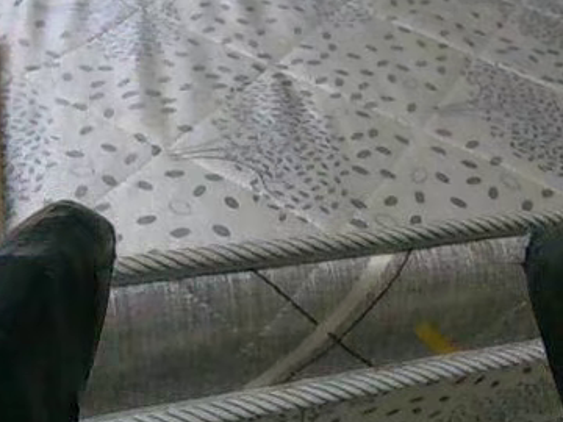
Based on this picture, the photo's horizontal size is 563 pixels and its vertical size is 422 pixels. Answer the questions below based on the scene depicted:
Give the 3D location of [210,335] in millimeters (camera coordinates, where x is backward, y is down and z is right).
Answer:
(-274, 54, -31)

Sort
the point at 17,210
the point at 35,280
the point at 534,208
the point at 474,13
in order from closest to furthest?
the point at 35,280
the point at 17,210
the point at 534,208
the point at 474,13

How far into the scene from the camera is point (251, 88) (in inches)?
14.39

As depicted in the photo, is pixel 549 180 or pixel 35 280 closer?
pixel 35 280

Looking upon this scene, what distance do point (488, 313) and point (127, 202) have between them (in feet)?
0.60

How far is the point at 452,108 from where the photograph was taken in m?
0.38

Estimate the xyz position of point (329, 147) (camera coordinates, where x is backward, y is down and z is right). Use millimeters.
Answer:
(-337, -34, 25)

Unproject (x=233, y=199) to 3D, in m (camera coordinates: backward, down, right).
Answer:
(-0.300, -0.005, -0.022)

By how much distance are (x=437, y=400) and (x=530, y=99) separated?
195mm

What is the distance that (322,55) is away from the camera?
0.40m

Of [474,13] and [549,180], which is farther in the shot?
[474,13]

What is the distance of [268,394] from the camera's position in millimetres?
298

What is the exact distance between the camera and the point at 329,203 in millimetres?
308

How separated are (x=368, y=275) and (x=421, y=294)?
0.03 meters

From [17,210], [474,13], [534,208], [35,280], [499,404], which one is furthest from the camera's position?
[474,13]

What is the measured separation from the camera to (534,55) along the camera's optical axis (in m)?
0.44

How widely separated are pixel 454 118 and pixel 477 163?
0.04 meters

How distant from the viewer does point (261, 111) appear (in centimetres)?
35.1

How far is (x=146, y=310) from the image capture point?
0.863 feet

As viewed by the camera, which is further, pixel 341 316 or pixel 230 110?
pixel 230 110

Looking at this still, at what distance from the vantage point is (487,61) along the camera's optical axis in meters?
0.43

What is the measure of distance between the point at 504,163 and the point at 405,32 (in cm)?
13.3

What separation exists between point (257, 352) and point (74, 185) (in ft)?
0.37
